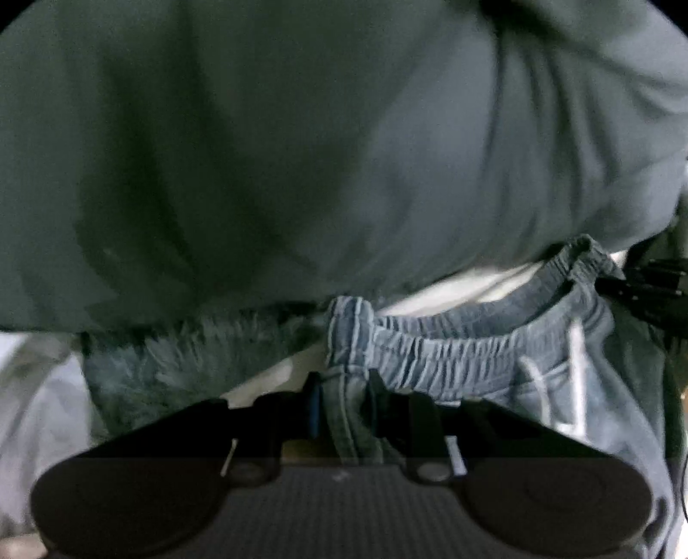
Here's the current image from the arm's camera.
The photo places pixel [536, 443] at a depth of 6.2 centimeters.
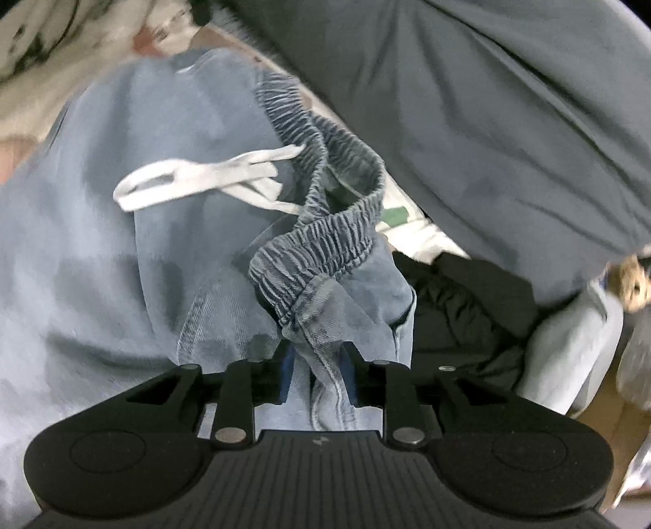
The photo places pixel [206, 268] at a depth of 20.9 centimeters.
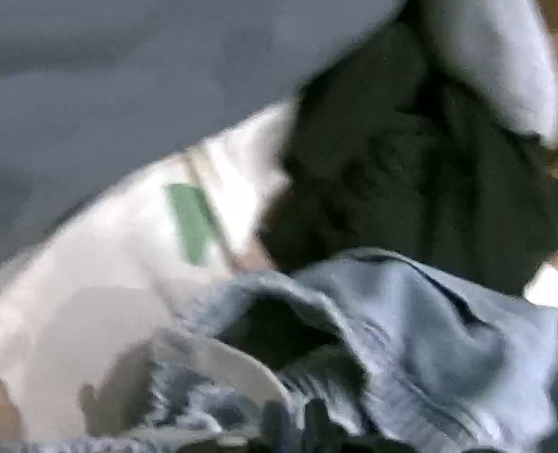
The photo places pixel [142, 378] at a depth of 30.6 centimeters.
